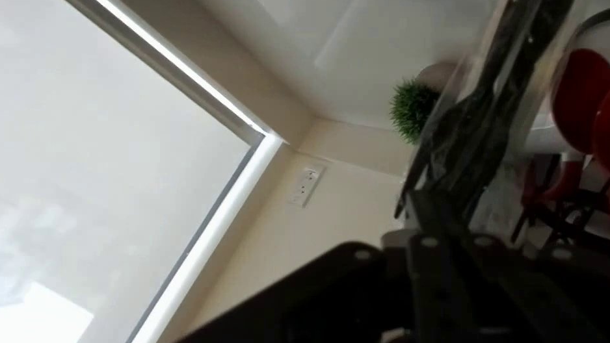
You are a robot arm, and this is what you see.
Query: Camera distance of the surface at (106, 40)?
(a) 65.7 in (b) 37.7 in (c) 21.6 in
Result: b
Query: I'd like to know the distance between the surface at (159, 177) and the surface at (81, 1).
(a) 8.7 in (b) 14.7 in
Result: b
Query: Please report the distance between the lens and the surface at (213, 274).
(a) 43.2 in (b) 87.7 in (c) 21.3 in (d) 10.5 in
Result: a
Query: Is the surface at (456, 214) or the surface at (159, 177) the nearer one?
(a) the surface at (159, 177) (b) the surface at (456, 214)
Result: b
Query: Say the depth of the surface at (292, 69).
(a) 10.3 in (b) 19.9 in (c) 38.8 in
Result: c
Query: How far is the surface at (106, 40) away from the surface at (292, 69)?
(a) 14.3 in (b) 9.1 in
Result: a
